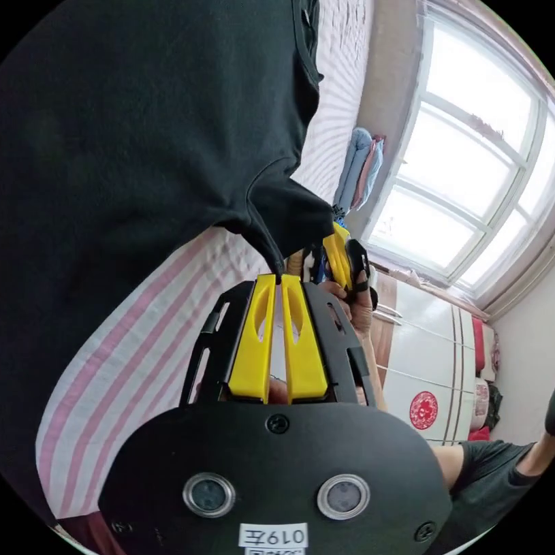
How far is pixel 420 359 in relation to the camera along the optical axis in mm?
1346

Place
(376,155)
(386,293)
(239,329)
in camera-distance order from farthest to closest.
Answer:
(386,293), (376,155), (239,329)

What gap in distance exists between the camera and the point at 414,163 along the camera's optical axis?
4.371 feet

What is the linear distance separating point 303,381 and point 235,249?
0.202 metres

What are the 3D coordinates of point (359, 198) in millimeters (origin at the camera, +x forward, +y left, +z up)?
(1177, -561, 532)

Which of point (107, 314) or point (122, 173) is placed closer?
point (122, 173)

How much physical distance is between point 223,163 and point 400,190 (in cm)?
211.9

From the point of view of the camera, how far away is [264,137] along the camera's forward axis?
7.00 inches

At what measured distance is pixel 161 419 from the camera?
0.044 meters

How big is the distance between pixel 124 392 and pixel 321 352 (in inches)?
6.99

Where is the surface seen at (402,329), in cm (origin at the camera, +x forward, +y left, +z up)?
(152.7, -114.9, -47.9)

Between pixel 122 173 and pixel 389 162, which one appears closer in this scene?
pixel 122 173

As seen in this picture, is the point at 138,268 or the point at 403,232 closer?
the point at 138,268

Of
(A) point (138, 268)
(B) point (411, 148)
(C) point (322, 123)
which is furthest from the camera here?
(B) point (411, 148)

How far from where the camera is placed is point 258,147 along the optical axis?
17.8 centimetres

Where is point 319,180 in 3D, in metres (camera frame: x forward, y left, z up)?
(0.573, -0.137, 0.313)

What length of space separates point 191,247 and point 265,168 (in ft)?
0.427

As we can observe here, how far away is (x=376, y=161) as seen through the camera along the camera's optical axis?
98.2 cm

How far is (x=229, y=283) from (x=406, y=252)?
2.502m

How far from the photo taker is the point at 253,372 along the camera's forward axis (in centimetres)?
6.7

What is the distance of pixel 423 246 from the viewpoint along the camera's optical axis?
6.401 ft

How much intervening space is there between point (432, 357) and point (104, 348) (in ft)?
6.982

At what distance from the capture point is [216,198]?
0.481 feet
